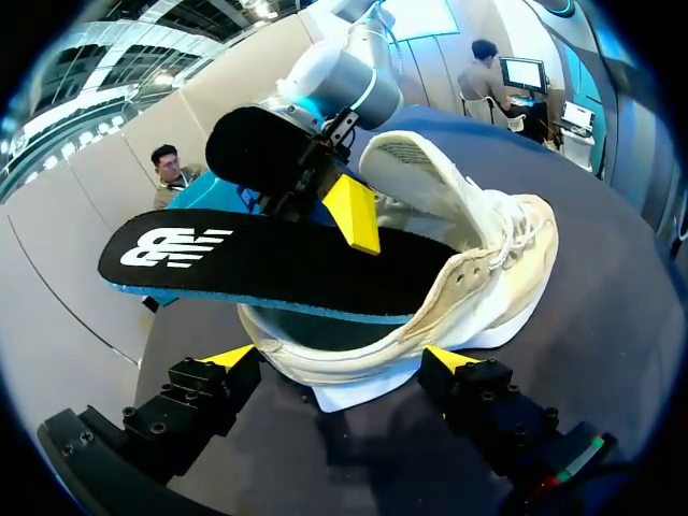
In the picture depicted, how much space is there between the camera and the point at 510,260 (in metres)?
0.126

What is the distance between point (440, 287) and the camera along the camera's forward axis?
0.326ft

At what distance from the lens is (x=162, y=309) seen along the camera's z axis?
400 mm

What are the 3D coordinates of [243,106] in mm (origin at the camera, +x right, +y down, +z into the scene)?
(-72, -116, 127)

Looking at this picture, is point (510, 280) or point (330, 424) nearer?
point (510, 280)

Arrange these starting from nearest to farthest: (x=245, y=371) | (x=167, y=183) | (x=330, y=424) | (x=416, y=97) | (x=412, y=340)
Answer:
(x=245, y=371)
(x=412, y=340)
(x=330, y=424)
(x=167, y=183)
(x=416, y=97)

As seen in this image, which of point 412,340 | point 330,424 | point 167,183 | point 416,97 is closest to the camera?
point 412,340

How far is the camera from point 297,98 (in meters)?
0.212

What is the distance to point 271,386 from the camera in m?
0.200

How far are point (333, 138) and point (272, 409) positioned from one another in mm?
245

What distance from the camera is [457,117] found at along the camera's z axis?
0.534m

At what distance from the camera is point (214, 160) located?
14.3cm

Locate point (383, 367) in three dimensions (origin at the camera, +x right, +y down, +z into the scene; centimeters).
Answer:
(2.4, 5.9, 12.0)

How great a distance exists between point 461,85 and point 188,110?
2.719 metres

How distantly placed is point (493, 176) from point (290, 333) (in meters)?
0.369

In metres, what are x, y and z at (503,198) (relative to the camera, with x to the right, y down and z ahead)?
(0.120, -0.048, 0.132)

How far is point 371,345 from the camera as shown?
0.360 feet

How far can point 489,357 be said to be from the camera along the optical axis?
0.145 meters

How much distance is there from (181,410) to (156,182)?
264.0cm

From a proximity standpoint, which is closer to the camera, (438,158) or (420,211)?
(438,158)

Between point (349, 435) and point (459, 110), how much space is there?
233.3cm

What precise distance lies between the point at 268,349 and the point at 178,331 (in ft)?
1.093

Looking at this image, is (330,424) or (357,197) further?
(330,424)
